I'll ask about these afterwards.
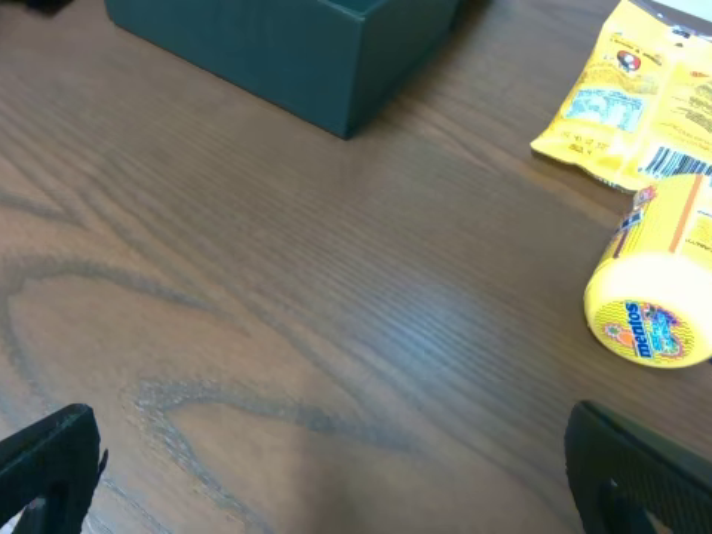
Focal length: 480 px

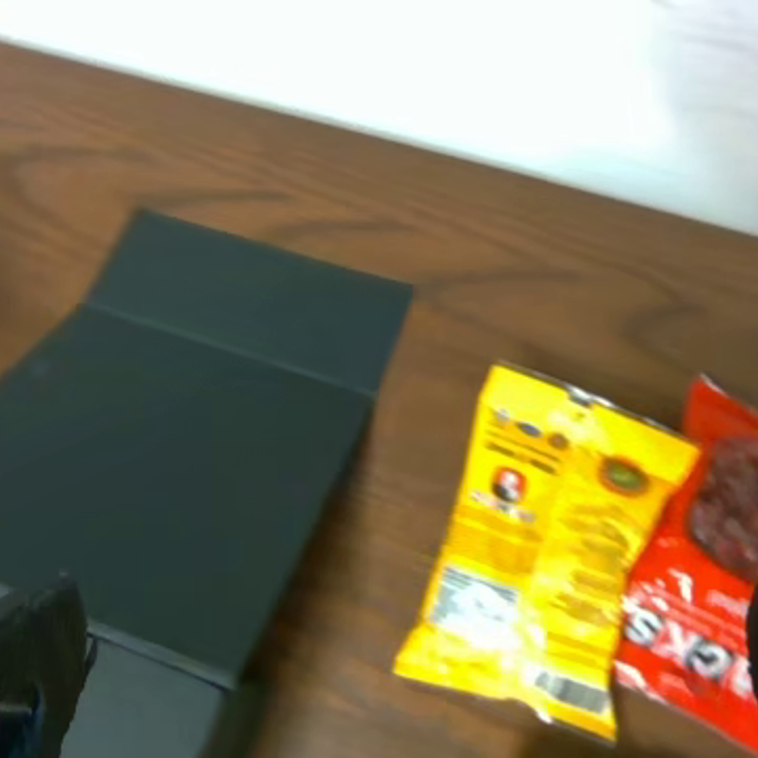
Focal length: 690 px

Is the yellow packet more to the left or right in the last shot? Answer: right
